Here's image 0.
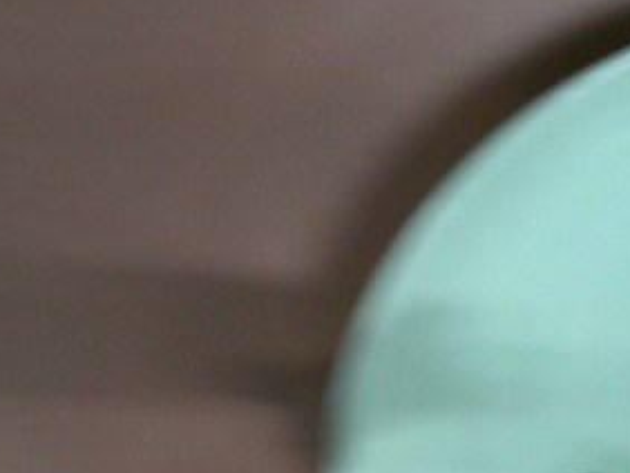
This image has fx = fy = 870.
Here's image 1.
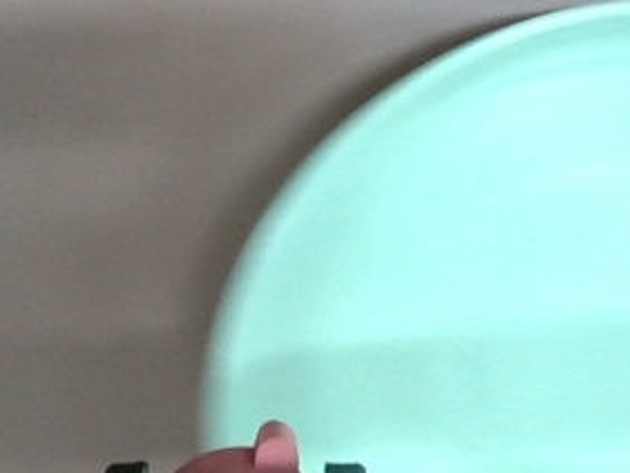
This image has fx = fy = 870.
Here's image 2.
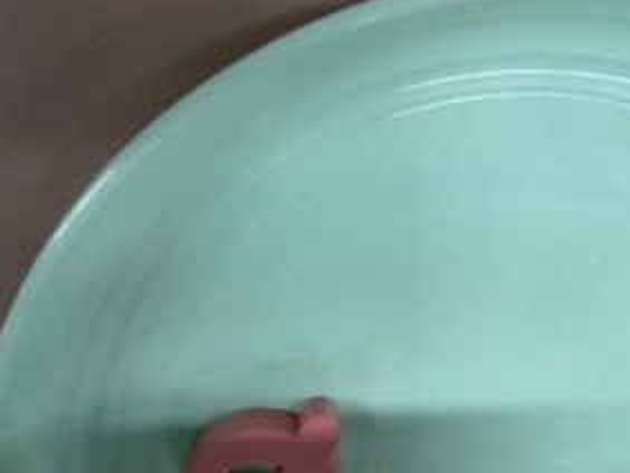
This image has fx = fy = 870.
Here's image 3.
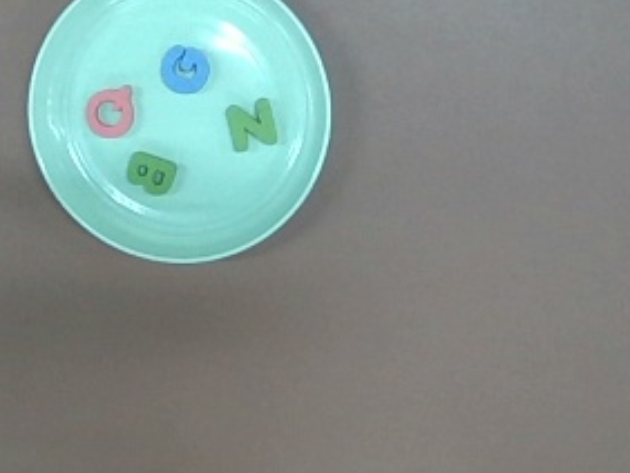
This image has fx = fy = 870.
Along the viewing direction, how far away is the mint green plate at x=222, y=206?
23.2 inches
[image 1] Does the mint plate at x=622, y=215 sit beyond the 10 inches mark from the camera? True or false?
False
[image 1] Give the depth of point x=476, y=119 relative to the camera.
7.9 inches
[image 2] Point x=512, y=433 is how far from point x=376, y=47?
3.1 inches
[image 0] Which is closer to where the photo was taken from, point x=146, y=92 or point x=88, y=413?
Point x=146, y=92
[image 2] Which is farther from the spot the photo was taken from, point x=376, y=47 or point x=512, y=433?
Point x=512, y=433
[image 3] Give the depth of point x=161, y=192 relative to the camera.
23.1 inches
